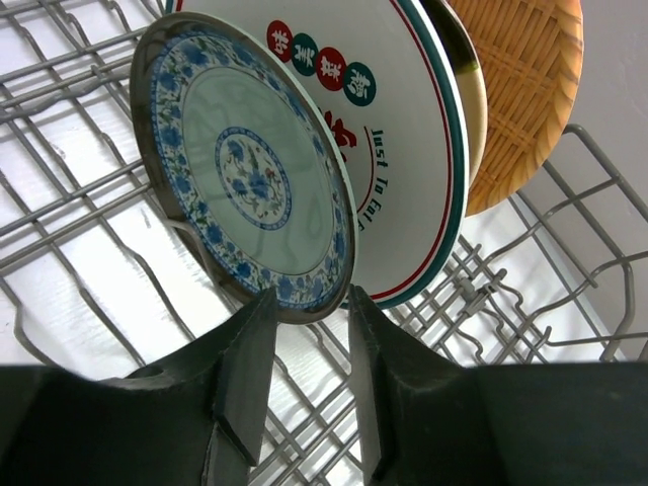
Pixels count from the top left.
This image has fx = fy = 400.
The teal patterned plate at 248,177: still ahead of the fingertips after they advance 4cm in the direction they face? Write 1 for yes and 0 for no. -> 1
Give me the range from the camera to the orange-tan plate at 527,91. A rough figure will do. -> 19cm.
depth of the larger white plate at 405,152
A rough figure will do. -> 15cm.
Fingertips to the dish rack at 82,233: how far? A rough figure will do. -> 16cm.
Is the larger white plate at 405,152 left or right of the robot hand? -> Right.
Operator question: is the orange-tan plate at 527,91 to the gripper's left in this view? Write 1 for yes and 0 for no. -> 0
